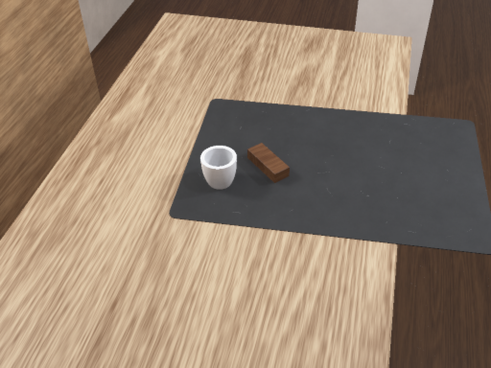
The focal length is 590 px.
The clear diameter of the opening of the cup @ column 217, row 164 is 4 cm.
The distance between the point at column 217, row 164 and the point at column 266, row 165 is 7 cm.
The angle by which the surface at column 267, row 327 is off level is 0 deg.
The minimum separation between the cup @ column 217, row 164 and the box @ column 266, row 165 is 4 cm.
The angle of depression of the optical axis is 43 deg.
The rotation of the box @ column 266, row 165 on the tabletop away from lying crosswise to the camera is 56 deg.
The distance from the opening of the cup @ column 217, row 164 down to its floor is 4 cm.
